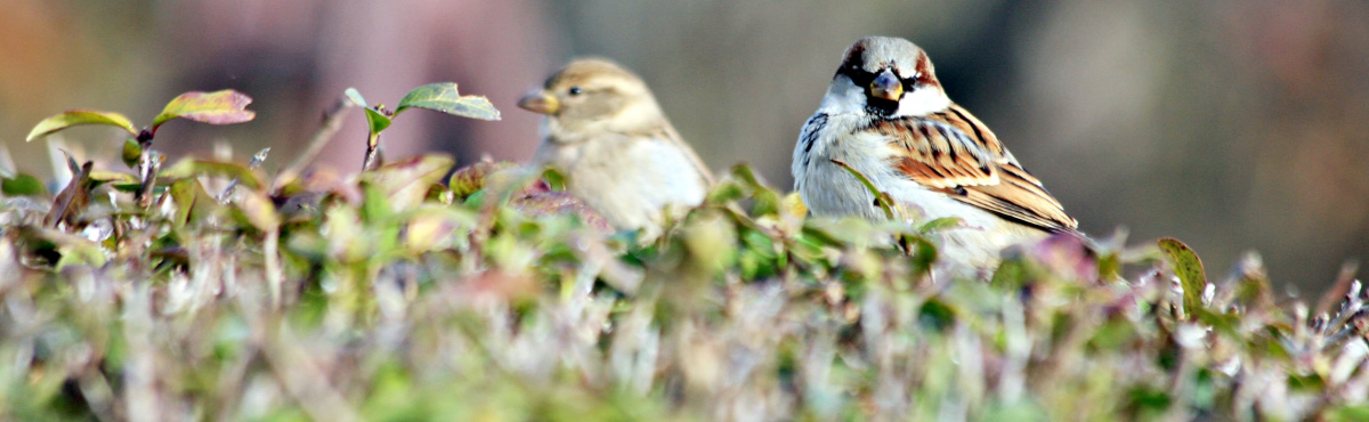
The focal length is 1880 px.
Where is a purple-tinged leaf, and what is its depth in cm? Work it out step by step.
Position in the image: (207, 108)
Opposite edges: (152, 120), (251, 103)
Apparent size = sqrt((251 - 152)**2 + (120 - 103)**2) = 100 px
Real size ~ 2.9 cm
Distance from the camera = focal length * real size / apparent size = 1880 * 2.9 / 100 = 54.5 cm
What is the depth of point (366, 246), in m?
0.489
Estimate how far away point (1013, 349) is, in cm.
48.0
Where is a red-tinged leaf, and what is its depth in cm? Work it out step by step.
Position in the image: (81, 120)
Opposite edges: (33, 127), (128, 118)
Apparent size = sqrt((128 - 33)**2 + (127 - 118)**2) = 95 px
Real size ~ 2.7 cm
Distance from the camera = focal length * real size / apparent size = 1880 * 2.7 / 95 = 53.4 cm
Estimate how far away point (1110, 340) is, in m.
0.485
